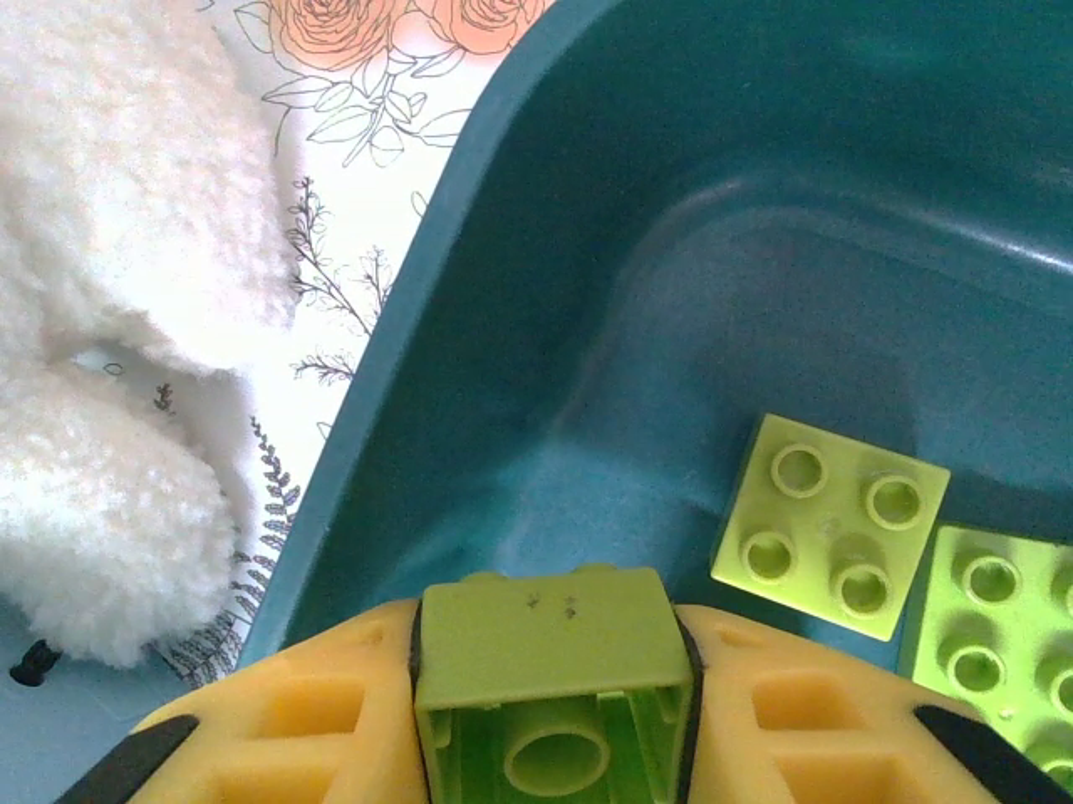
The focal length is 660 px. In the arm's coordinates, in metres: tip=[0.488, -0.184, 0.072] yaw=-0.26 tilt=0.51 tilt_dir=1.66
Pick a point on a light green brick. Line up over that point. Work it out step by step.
Light green brick: at (550, 647)
Where the gripper would land: (554, 641)
Gap right in the picture ~ 0.003 m
Gap up in the picture ~ 0.005 m
Picture right, in the arm's axes = (cos(yaw), sin(yaw)) = (cos(-0.26), sin(-0.26)) = (0.966, -0.257)
Picture up, in the arm's axes = (-sin(yaw), cos(yaw)) = (0.257, 0.966)
Move = gap right * picture right + gap up * picture up = 0.003 * (0.966, -0.257) + 0.005 * (0.257, 0.966) = (0.004, 0.004) m
Goal = tip + move = (0.488, -0.184) + (0.004, 0.004) = (0.492, -0.180) m
Distance to move = sqrt(0.004**2 + 0.004**2) = 0.006 m
Lined up before moving (within 0.02 m)? 0.006 < 0.02, so yes
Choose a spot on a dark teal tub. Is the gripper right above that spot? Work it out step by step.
Dark teal tub: at (755, 304)
Where the gripper would land: (554, 641)
Gap right in the picture ~ 0.035 m
Gap up in the picture ~ 0.055 m
Picture right, in the arm's axes = (cos(yaw), sin(yaw)) = (cos(-0.26), sin(-0.26)) = (0.966, -0.257)
Picture up, in the arm's axes = (-sin(yaw), cos(yaw)) = (0.257, 0.966)
Move = gap right * picture right + gap up * picture up = 0.035 * (0.966, -0.257) + 0.055 * (0.257, 0.966) = (0.048, 0.044) m
Goal = tip + move = (0.488, -0.184) + (0.048, 0.044) = (0.536, -0.140) m
Distance to move = sqrt(0.048**2 + 0.044**2) = 0.065 m
Lined up (within 0.02 m)? 0.065 >= 0.02, so no
